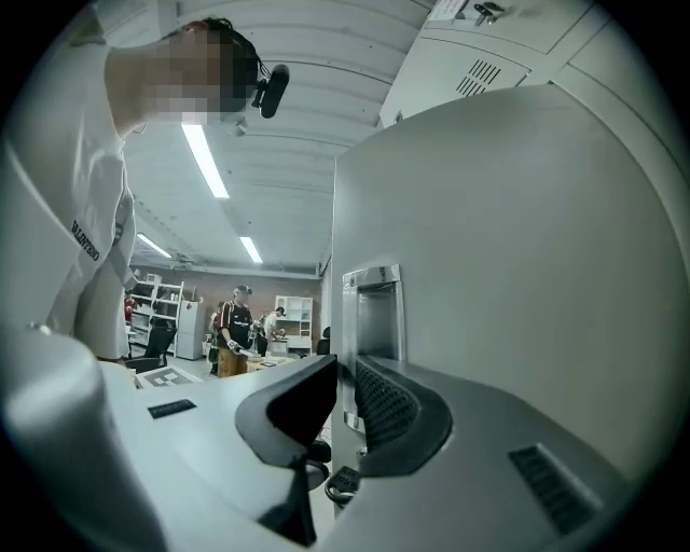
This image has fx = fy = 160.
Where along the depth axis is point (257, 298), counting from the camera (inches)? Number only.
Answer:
165.4
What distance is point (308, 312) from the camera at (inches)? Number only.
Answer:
173.7
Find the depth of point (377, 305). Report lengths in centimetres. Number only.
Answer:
10.8
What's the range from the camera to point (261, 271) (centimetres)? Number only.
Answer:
431.0
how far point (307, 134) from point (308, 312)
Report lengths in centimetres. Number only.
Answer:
400.8
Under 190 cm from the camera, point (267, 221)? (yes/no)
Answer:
No
